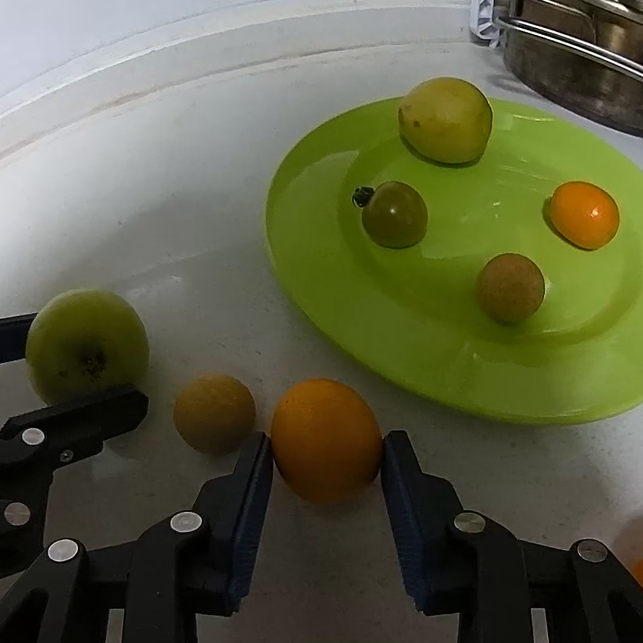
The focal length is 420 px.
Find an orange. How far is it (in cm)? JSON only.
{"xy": [325, 434], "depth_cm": 10.9}
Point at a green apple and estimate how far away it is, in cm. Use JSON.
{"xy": [87, 342], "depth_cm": 12.5}
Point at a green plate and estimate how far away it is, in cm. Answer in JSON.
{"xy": [613, 330], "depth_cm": 14.4}
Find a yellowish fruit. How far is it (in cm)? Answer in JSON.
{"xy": [443, 114], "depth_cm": 18.6}
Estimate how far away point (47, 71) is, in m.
0.287
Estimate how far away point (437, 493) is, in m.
0.088
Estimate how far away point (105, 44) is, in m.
0.291
